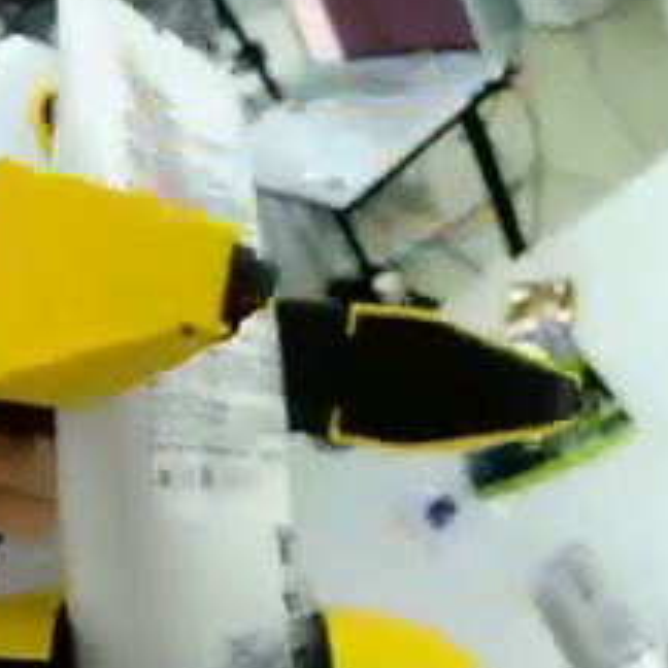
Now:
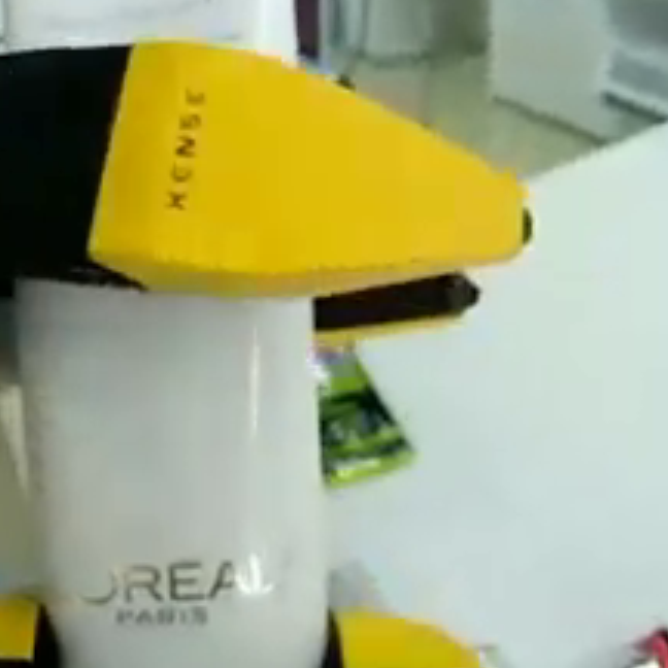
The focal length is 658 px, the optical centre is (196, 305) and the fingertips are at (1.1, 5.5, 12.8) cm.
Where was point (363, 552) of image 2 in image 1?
[589, 531]
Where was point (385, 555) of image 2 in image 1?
[609, 531]
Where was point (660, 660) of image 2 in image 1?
out of view
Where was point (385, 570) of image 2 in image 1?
[611, 547]
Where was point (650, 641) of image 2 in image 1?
out of view
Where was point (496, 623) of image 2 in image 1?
out of view
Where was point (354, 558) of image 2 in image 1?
[581, 539]
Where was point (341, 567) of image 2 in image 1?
[565, 548]
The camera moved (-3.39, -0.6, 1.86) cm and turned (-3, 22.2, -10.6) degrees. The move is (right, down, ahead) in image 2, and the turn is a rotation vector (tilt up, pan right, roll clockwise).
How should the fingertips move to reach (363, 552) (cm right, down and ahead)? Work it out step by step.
In image 1: (589, 531)
Lens distortion: too large to triangulate
Estimated depth ≈ 36.1 cm
Right of the camera ≈ 9.8 cm
Down from the camera ≈ 14.6 cm
From the fingertips = (right, down, depth) - fingertips = (9.8, 14.6, 36.1) - (1.1, 5.5, 12.8) = (8.7, 9.1, 23.3) cm
Between the fingers? no
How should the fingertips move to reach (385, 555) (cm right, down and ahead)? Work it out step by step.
In image 1: (609, 531)
Lens distortion: too large to triangulate
Estimated depth ≈ 35.6 cm
Right of the camera ≈ 11.1 cm
Down from the camera ≈ 14.7 cm
From the fingertips = (right, down, depth) - fingertips = (11.1, 14.7, 35.6) - (1.1, 5.5, 12.8) = (10.0, 9.2, 22.8) cm
Between the fingers? no
